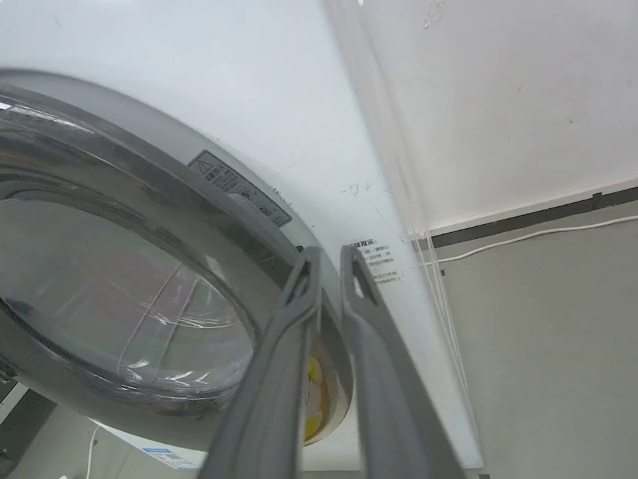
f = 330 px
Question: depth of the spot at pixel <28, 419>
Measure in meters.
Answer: It's 1.094 m away.

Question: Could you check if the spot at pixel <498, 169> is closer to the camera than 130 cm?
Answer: yes

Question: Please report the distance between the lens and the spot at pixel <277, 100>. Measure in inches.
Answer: That's 7.0 in.

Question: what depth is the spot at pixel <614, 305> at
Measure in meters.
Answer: The spot at pixel <614, 305> sits about 0.590 m away.

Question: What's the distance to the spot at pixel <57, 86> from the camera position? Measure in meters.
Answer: It's roughly 0.184 m from the lens.

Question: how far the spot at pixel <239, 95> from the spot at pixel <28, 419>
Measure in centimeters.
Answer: Somewhere around 150.6 cm.

